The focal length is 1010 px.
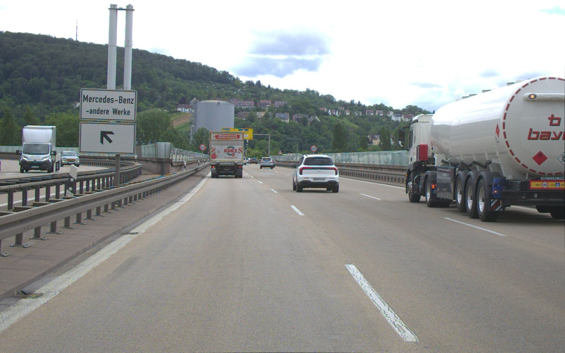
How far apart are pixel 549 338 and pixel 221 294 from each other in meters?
3.97

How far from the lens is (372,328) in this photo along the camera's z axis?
9173mm

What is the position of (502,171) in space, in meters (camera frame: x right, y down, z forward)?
(5.59, -0.03, 25.40)

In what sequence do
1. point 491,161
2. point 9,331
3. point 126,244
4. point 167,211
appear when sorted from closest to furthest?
point 9,331
point 126,244
point 491,161
point 167,211

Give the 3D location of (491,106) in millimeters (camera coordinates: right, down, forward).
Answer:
(5255, -1631, 25086)

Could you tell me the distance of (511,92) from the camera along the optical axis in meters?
24.3

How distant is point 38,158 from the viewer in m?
69.8

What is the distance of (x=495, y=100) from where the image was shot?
25434 mm

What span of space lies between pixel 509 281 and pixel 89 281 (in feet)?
17.3

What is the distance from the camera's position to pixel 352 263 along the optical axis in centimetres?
1462

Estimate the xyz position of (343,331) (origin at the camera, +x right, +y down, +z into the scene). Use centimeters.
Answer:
(57, 141, 901)

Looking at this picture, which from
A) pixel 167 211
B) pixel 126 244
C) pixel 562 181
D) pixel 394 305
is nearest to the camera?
pixel 394 305

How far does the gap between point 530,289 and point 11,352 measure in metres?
6.56

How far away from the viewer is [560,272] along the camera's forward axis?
45.5 feet

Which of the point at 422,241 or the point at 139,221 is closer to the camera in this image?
the point at 422,241

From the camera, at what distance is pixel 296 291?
11656mm

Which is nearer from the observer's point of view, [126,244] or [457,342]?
[457,342]

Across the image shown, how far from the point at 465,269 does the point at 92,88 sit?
63.5 feet

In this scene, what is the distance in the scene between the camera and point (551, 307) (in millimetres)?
10632

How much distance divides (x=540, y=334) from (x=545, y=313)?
4.08ft

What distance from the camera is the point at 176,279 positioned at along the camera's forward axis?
12545mm

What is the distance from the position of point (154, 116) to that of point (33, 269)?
53.5 ft

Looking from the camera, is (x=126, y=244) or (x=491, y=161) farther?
(x=491, y=161)
